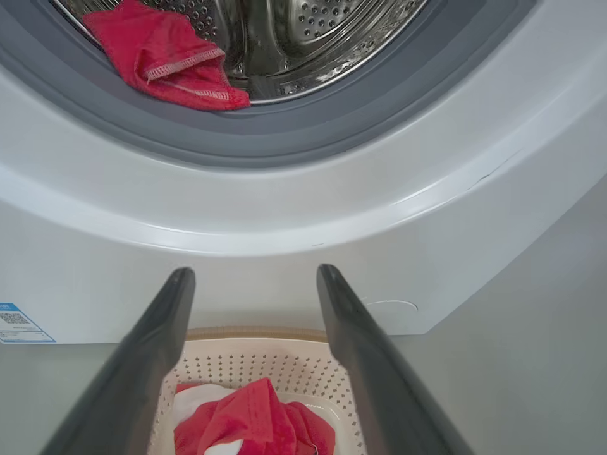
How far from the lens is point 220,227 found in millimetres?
304

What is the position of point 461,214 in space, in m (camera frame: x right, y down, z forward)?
(0.147, -0.012, 0.310)

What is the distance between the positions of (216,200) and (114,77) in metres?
0.127

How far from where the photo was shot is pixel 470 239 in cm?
33.4

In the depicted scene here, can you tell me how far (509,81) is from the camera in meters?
0.229

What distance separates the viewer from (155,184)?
0.272 meters

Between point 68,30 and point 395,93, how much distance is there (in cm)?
25.3

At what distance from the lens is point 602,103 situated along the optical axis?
236 mm

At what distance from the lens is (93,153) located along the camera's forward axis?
0.244m

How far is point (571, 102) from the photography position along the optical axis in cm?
23.3

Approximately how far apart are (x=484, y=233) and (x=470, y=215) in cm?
3.7

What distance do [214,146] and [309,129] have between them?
81mm

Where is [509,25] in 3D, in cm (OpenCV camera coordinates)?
(13.1, -12.8, 21.1)

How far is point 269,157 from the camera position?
0.269 meters

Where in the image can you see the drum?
(304, 38)
